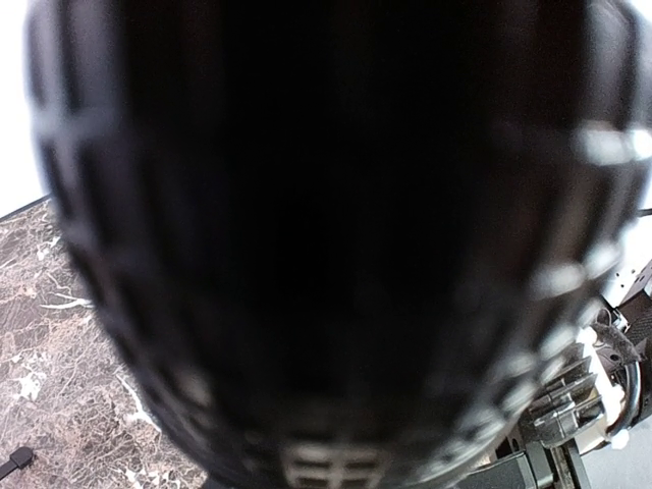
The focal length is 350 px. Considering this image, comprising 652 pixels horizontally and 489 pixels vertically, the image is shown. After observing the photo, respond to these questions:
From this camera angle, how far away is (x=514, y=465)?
0.12 meters

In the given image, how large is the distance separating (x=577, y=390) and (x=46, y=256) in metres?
0.48

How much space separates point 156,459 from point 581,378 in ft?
1.00

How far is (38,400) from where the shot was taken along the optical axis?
0.746 ft

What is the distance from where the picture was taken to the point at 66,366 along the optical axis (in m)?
0.26

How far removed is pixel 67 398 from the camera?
24.3 cm

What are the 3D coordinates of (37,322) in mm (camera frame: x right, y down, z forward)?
(-293, 80, 278)

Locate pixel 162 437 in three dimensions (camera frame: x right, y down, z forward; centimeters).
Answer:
(-13.6, 16.8, 25.5)

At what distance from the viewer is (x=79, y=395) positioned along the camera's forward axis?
0.25 m

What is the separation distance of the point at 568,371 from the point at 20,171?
57.3cm

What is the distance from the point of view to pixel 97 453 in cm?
22.1

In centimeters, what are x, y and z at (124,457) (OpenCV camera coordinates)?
(-16.4, 18.1, 22.9)

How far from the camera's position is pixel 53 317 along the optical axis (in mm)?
291

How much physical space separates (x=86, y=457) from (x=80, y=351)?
0.11m

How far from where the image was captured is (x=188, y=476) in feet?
0.78

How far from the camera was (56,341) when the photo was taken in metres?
0.28
